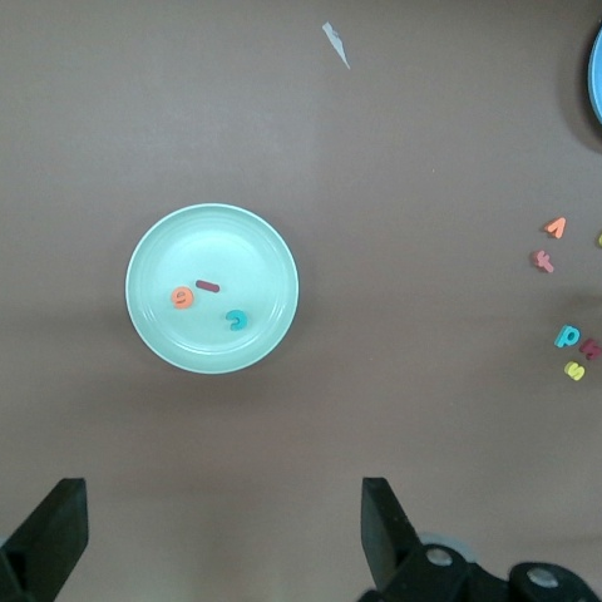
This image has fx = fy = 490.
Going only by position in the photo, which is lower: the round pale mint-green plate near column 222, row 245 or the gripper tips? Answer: the gripper tips
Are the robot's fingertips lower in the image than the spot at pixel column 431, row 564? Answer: no
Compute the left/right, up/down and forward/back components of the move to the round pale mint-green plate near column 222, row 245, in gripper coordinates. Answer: 3.0 centimetres left, 9.8 centimetres up, 41.4 centimetres forward
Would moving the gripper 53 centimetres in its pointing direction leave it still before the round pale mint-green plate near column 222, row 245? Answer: no
